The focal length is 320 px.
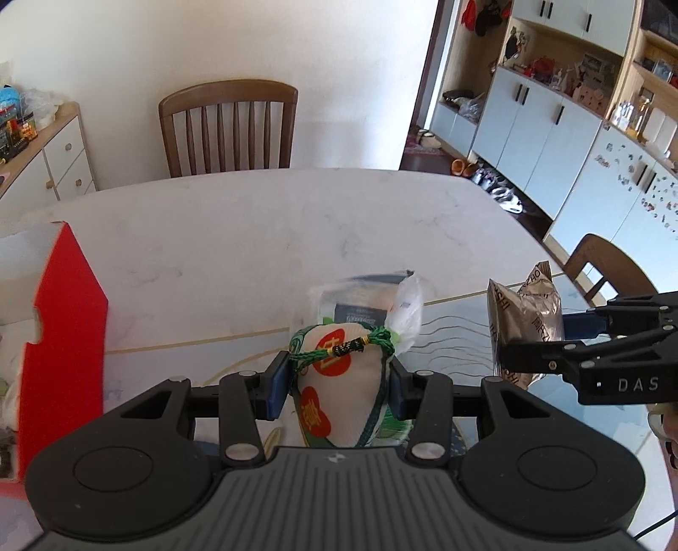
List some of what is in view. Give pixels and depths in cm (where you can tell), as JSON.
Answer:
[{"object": "clear plastic bag", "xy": [373, 305]}, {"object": "white marble table", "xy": [254, 224], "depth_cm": 38.6}, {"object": "white cloth pouch", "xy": [339, 381], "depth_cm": 11.9}]

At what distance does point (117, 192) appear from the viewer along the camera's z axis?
0.407 meters

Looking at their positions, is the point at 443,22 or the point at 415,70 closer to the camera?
the point at 415,70

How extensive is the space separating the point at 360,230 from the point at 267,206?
0.130 meters

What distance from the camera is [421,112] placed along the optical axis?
2725 millimetres

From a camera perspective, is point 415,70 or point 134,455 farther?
point 415,70

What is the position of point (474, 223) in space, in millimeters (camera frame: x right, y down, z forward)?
(219, -92, 461)

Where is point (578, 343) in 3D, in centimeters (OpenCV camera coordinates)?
(12.6, 3.2, 12.7)

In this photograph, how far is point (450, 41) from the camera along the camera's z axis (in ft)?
6.951

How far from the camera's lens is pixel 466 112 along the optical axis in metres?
2.283

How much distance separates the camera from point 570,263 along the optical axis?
564 millimetres

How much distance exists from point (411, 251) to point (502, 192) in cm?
218.7

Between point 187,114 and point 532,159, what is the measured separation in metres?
2.111

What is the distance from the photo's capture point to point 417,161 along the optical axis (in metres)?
2.460

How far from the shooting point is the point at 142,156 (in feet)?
3.079

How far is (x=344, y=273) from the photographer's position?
34.8cm

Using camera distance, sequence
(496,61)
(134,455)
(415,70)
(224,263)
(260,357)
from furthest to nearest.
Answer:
1. (496,61)
2. (415,70)
3. (224,263)
4. (260,357)
5. (134,455)

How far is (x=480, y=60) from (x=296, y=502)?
11.094 feet
